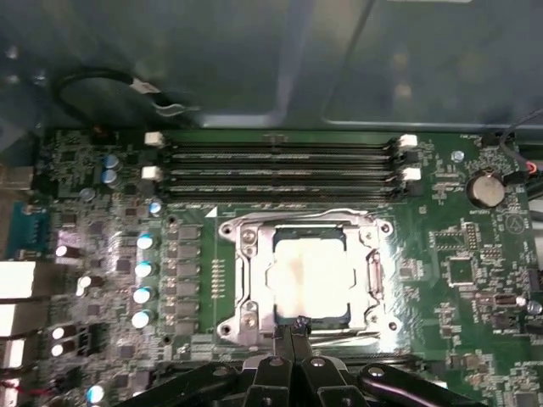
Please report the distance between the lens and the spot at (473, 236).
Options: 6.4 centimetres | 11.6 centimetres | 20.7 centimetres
20.7 centimetres
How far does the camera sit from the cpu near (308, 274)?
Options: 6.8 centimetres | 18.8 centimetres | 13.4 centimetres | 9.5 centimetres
18.8 centimetres
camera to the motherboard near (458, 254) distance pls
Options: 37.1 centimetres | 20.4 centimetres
20.4 centimetres
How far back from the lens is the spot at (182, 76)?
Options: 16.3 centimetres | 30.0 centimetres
16.3 centimetres
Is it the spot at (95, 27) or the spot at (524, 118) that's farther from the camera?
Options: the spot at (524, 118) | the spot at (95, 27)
the spot at (524, 118)
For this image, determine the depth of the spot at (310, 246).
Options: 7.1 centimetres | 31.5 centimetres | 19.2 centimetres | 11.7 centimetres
19.2 centimetres
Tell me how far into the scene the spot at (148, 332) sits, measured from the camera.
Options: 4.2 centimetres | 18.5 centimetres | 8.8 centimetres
18.5 centimetres
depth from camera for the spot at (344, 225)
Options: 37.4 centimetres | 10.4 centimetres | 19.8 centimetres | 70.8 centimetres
19.8 centimetres
